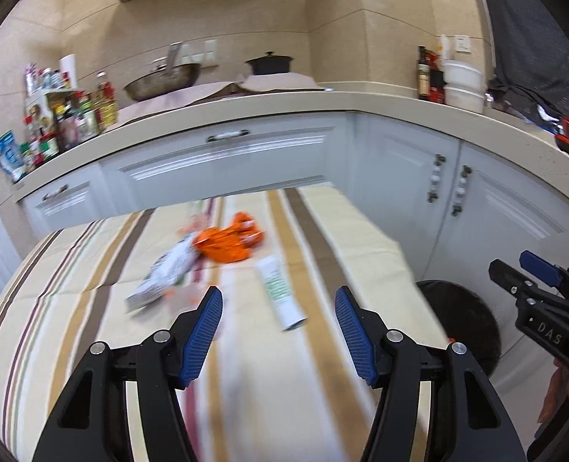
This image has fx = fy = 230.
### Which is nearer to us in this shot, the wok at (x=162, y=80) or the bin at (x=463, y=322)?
The bin.

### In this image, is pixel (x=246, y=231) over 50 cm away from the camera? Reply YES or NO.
NO.

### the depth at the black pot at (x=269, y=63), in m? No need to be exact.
0.72 m.

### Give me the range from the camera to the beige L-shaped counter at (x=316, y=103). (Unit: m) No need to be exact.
0.60 m.

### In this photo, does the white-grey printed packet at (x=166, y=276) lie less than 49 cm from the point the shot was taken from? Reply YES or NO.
YES.

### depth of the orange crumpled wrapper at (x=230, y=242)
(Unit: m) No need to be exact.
0.26 m.

